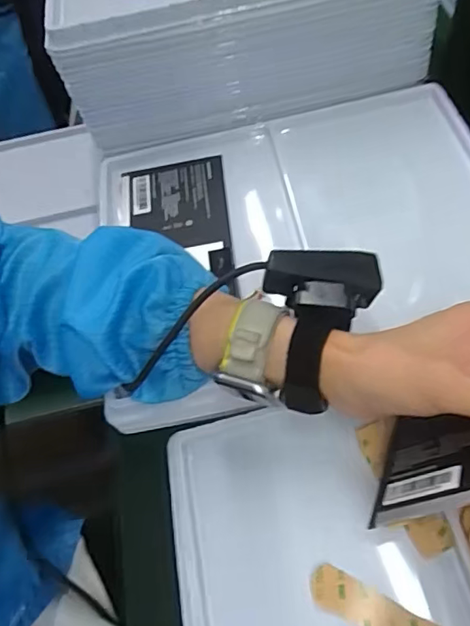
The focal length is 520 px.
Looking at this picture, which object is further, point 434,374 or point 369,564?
point 369,564

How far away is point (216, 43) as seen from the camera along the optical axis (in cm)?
41.1

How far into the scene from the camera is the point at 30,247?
0.349 metres

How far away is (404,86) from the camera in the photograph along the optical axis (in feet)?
1.516

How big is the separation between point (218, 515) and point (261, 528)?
0.031 m

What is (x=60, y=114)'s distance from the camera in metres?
1.014

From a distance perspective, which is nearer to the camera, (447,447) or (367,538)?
(447,447)

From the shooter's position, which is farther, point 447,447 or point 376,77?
point 376,77

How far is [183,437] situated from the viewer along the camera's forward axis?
1.213 ft

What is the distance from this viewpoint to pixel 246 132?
1.535 feet

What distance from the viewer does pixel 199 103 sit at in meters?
0.462

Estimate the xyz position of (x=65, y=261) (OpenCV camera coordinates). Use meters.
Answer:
(-0.107, -0.034, 0.336)

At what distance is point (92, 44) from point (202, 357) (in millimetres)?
271

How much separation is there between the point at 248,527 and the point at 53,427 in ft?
2.666

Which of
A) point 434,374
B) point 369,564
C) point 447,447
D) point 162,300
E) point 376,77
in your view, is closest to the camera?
point 434,374

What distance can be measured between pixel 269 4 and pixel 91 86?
16.6 cm

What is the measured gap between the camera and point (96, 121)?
466 millimetres

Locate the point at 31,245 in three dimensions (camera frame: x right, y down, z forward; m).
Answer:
(-0.134, -0.046, 0.351)

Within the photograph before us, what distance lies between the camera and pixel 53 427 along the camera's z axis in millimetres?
1089

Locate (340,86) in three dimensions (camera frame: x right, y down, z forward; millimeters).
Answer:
(99, -213, 460)

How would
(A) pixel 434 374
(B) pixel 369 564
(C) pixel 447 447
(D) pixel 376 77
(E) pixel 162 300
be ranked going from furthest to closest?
1. (D) pixel 376 77
2. (B) pixel 369 564
3. (E) pixel 162 300
4. (C) pixel 447 447
5. (A) pixel 434 374

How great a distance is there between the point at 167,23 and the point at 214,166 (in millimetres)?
122

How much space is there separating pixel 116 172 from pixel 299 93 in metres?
0.185
